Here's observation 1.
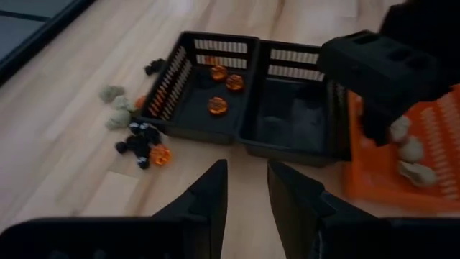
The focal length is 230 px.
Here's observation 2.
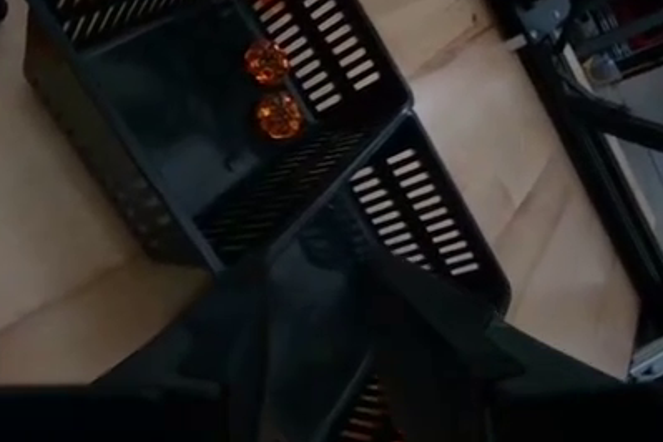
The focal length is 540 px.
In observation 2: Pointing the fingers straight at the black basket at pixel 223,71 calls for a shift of thirty-six millimetres left and thirteen millimetres up.
